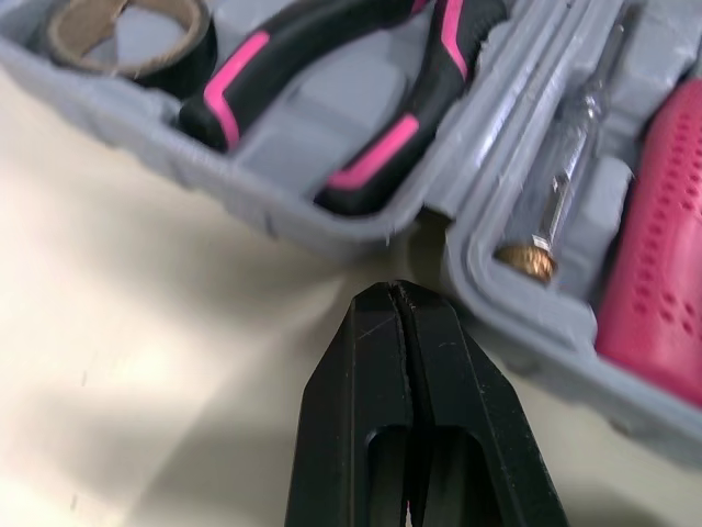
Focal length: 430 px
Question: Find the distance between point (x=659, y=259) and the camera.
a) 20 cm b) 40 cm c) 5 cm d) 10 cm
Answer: d)

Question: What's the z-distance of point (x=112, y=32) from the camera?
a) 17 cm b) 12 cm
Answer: b)

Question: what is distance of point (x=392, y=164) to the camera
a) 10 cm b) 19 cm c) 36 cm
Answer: a)

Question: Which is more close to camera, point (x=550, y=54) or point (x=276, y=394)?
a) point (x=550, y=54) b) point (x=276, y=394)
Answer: b)

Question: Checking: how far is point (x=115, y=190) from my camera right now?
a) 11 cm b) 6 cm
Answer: a)

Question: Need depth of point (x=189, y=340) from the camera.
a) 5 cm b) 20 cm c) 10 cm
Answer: c)

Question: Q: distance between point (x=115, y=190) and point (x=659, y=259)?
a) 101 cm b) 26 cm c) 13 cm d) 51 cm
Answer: c)

